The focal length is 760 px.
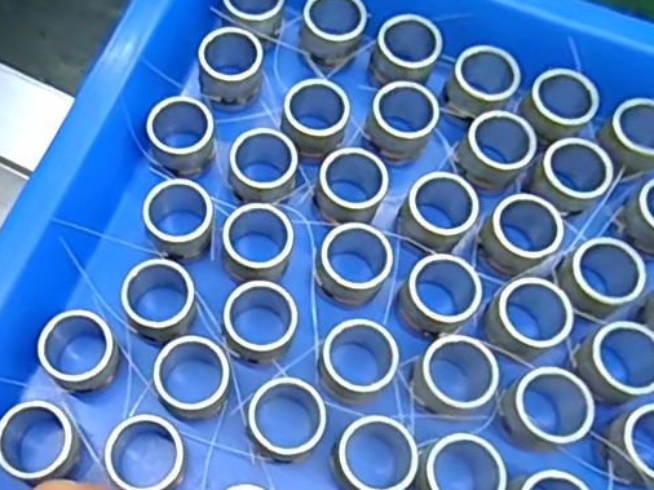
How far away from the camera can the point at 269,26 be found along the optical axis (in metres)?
0.311

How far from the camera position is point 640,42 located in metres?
0.315

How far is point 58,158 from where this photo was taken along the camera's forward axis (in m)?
0.252

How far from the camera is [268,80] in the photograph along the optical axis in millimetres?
311

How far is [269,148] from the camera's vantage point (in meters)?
0.295

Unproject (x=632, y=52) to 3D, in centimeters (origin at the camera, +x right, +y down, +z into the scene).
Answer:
(11.6, -7.4, 31.7)

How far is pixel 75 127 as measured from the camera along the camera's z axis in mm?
259

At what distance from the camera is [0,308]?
0.235 metres

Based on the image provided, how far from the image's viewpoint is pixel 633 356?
0.283m

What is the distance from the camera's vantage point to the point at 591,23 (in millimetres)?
315
